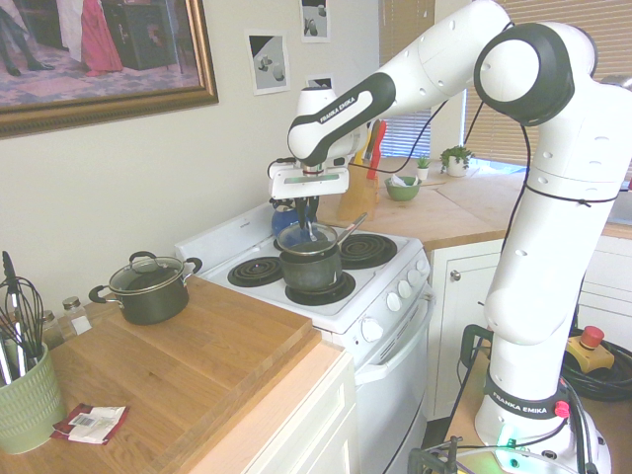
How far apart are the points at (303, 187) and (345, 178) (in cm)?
10.7
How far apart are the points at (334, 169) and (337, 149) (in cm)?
16.3
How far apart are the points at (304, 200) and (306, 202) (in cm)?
0.8
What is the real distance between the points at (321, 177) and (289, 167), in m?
0.082
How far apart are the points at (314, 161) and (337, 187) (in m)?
0.224
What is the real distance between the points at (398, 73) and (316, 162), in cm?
22.1
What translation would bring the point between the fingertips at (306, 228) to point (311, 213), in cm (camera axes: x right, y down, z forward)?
1.3, -3.7, -3.1
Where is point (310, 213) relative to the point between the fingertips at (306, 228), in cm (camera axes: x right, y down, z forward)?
1.1, -3.7, -3.2
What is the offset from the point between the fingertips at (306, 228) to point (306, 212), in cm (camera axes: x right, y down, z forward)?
0.1, -3.9, -3.8
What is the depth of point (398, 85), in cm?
63.3
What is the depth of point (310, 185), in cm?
95.3
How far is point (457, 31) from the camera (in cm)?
55.9
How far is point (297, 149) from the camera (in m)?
0.765
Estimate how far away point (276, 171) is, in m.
0.914
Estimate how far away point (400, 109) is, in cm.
65.7
